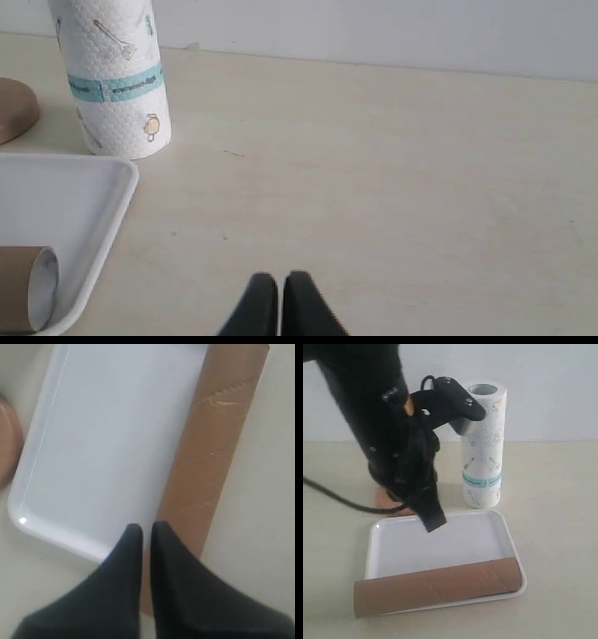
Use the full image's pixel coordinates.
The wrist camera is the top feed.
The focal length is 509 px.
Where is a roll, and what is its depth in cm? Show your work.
Position in the image: (111, 50)
Edge pixels: (63, 56), (157, 41)
Span in pixels = sqrt((157 - 63)^2 + (56 - 41)^2) = 95 px
Actual span: about 7.6 cm
Depth = focal length * actual span / span in pixels = 509 * 7.6 / 95 = 40.7 cm
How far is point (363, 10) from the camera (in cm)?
60.9
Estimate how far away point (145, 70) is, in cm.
43.4
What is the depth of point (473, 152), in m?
0.491
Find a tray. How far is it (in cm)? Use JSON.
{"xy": [47, 205], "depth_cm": 41.1}
